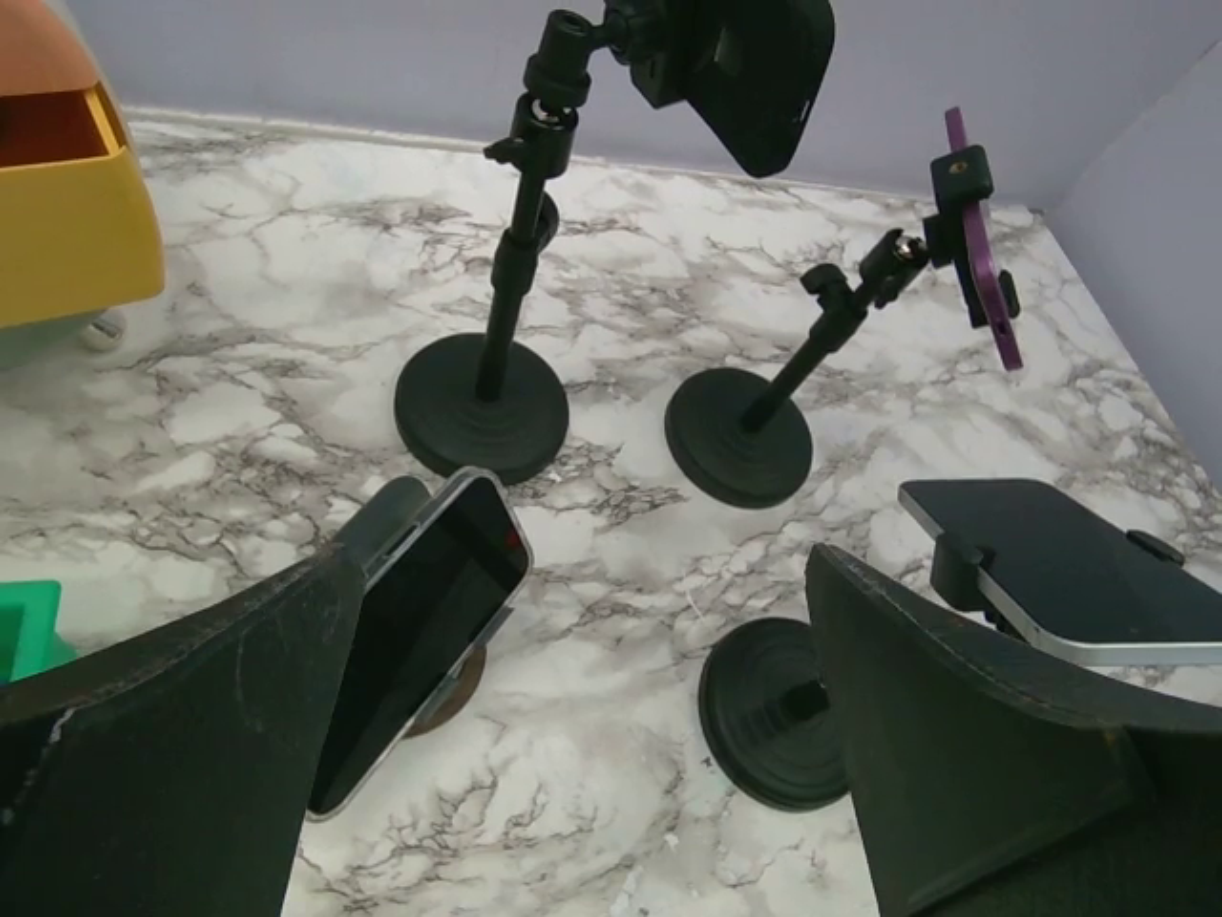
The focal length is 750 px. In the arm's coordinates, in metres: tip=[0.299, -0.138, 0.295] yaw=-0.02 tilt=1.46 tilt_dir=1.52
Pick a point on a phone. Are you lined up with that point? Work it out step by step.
Phone: at (447, 577)
Spot straight below the gripper: (428, 795)
Gap right in the image ≈ -0.012 m (as if seen from straight overhead; perspective puts the point's pixel right of the landing spot)
Gap up in the image ≈ 0.074 m
Image right, in the arm's axes = (cos(yaw), sin(yaw)) = (cos(-0.02), sin(-0.02)) = (1.000, -0.020)
Image up, in the arm's axes = (-sin(yaw), cos(yaw)) = (0.020, 1.000)
Move = gap right · image right + gap up · image up = -0.012 · (1.000, -0.020) + 0.074 · (0.020, 1.000) = (-0.011, 0.074) m
Goal = tip + move = (0.299, -0.138) + (-0.011, 0.074) = (0.288, -0.064) m
Distance to move = √((-0.011)² + 0.074²) = 0.075 m
Lined up (within 0.02 m)? 0.075 ≥ 0.02, so no
